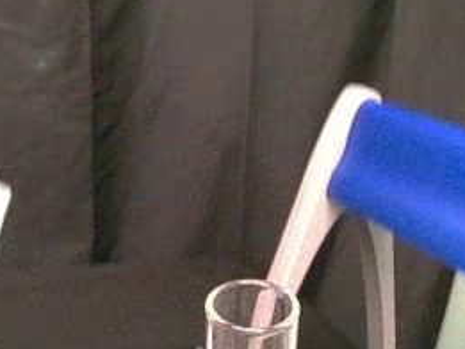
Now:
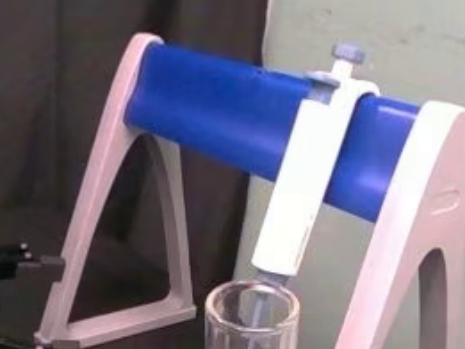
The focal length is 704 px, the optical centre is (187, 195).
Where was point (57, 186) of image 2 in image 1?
[243, 233]
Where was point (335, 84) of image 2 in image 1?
out of view
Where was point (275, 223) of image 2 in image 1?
out of view
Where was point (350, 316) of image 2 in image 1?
out of view
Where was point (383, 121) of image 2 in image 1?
out of view
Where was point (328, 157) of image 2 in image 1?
out of view
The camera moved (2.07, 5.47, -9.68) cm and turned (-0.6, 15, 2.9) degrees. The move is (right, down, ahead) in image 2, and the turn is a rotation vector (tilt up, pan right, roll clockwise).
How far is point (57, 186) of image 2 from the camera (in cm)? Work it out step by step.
Same point in image 1: (243, 233)
Lens distortion: small
Without the rotation = (243, 233) rotated by (0.6, -15, -2.9) degrees = (59, 228)
Shift in y = 228 − 186 = 42 px
Pixels from centre = 228 − 195 = 33 px
Depth = (focal length × move down − pixels from centre × move ahead) / shift = (704 × 5.47 − 33 × (-9.68)) / 42 = (3850.88 − (-319.44)) / 42 = 4170.32 / 42 = 99.3 cm
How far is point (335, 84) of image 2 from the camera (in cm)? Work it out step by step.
Same point in image 1: out of view, so can't triangulate
Estimated depth ≈ 39.3 cm
